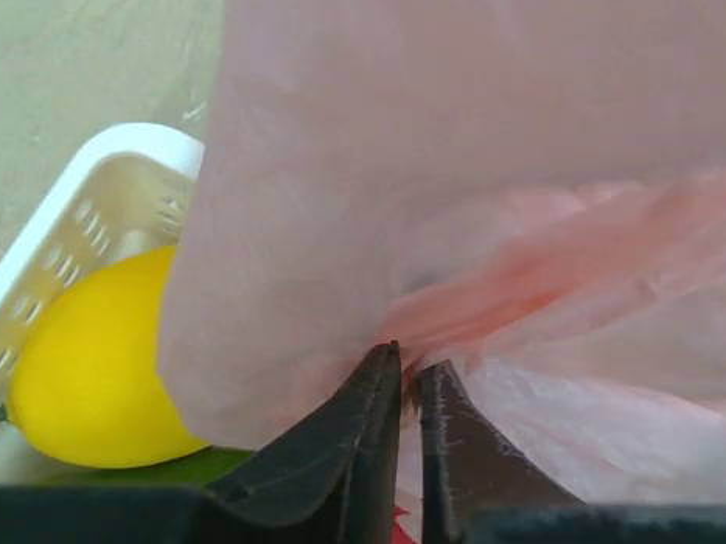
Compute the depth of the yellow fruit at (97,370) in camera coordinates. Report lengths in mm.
193

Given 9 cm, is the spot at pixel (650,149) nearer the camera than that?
no

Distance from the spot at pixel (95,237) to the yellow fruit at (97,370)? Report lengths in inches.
1.6

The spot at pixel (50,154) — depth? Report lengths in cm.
26.0

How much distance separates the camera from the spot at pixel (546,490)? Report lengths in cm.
7.2

